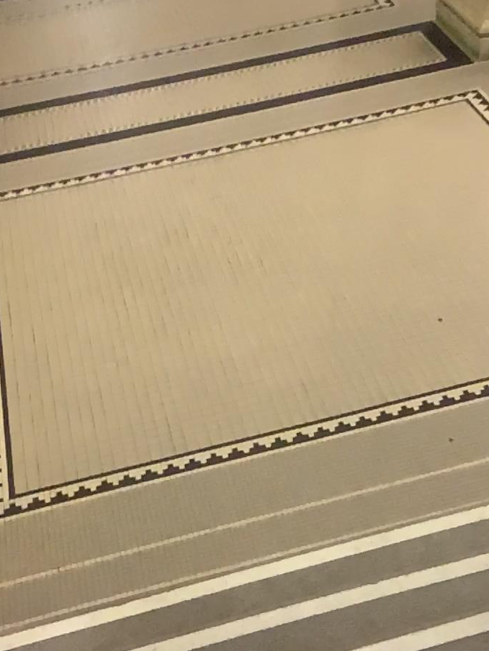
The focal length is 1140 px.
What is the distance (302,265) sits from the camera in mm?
4981

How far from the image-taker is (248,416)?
4.20 meters

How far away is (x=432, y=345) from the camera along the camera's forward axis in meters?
4.39

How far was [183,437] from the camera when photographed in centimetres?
416

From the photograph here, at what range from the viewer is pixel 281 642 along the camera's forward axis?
9.52ft

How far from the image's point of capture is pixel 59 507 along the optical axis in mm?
3954

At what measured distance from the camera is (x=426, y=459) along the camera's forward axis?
391 centimetres

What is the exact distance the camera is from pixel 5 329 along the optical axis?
485 cm
